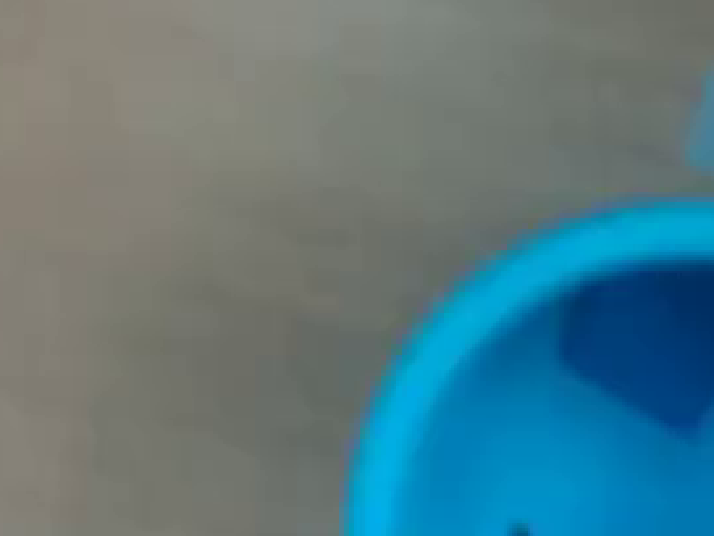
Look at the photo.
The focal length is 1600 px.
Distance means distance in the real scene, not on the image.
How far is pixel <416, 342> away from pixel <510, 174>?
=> 7.2 cm
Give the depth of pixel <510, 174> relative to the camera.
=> 28.9 cm
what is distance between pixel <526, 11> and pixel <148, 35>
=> 6.8 cm
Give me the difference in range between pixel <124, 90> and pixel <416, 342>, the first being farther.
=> 7.2 cm
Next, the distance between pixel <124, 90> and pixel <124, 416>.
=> 6.2 cm
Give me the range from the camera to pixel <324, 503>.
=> 30.5 cm
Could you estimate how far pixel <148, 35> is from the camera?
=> 29.5 cm
